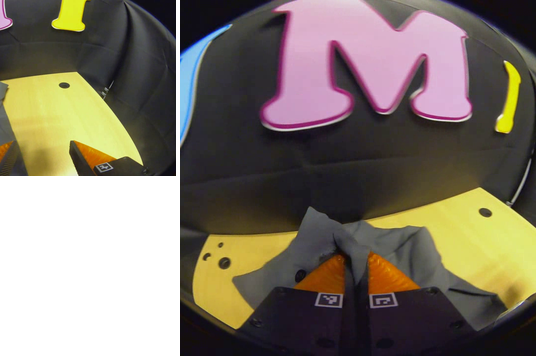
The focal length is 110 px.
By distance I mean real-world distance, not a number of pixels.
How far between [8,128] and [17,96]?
0.623 feet

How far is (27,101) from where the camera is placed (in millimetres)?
347

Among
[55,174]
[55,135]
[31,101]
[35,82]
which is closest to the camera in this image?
[55,174]

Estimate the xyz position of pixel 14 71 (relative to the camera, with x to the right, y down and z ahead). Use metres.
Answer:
(-0.361, -0.110, 0.418)

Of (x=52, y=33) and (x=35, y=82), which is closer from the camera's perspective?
(x=52, y=33)

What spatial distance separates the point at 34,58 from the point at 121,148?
55.8 centimetres

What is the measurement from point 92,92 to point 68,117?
0.700ft

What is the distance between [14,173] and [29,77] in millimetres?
525

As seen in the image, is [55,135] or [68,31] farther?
[68,31]

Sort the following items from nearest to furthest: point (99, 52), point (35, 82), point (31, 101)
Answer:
point (31, 101)
point (35, 82)
point (99, 52)

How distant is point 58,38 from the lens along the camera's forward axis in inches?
16.04

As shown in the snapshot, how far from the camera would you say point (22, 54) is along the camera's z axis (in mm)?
370

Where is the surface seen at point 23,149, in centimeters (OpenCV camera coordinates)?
(-15.5, 18.9, 18.5)

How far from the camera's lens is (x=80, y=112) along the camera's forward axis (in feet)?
1.213

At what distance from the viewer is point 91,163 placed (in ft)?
0.255

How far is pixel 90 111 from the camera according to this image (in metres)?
0.390

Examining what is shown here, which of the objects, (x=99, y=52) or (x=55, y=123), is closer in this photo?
(x=55, y=123)

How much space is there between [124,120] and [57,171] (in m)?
0.531

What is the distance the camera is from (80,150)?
0.108 metres

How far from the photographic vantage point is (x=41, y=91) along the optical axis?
422 mm

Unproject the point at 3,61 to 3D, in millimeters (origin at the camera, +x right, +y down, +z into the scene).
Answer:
(-361, -157, 335)

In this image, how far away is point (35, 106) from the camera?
1.103ft

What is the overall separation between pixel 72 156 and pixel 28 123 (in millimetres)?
233
